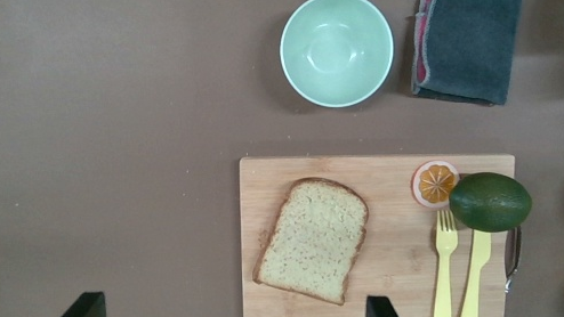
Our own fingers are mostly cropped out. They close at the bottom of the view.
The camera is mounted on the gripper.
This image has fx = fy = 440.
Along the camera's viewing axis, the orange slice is 20.6 inches out.
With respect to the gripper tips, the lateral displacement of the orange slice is 8.3 inches right.
